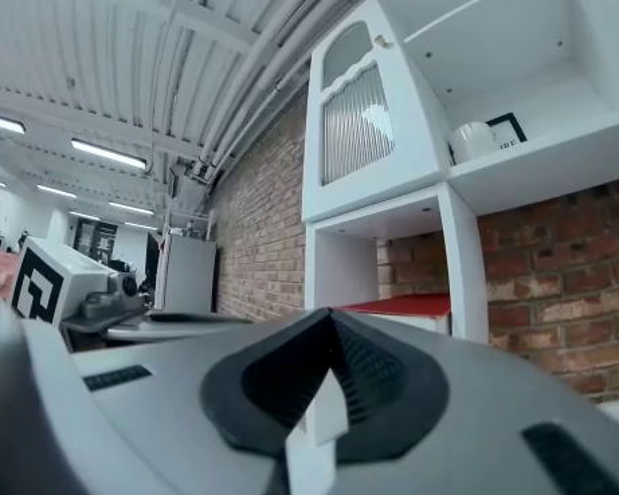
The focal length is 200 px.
Okay, pixel (184, 71) versus pixel (279, 285): which one's closer to the camera? -> pixel (279, 285)
How far is pixel (351, 130) to pixel (403, 171)? -> about 16.8 cm
Not the pixel distance, the real one: how far is pixel (184, 71) from pixel (394, 158)? -> about 228.9 cm
Is pixel (394, 158) more distant from the camera than 60 cm? Answer yes or no. -> no
For pixel (283, 275) and pixel (416, 39), whose distance to the camera is larger? -> pixel (283, 275)
Need depth of pixel (351, 130) from the camera. -> about 34.4 cm
is pixel (403, 171) closer than 47 cm to the camera
Answer yes or no. -> yes
In the actual world, pixel (283, 275) is how far from pixel (416, 39)? -> about 108.6 cm
